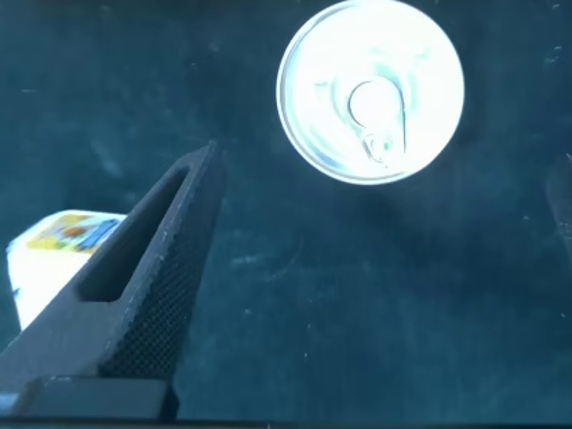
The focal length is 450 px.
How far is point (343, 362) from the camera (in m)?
0.247
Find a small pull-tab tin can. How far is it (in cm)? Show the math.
Pixel: (370, 84)
Opposite edges: (277, 91), (463, 91)
Size in pixels = 463 − 277 = 186 px
True size ≈ 6.5 cm
Distance = focal length × true size / size in pixels = 450 × 6.5 / 186 = 15.7 cm
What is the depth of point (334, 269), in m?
0.225
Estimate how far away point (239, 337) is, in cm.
24.2
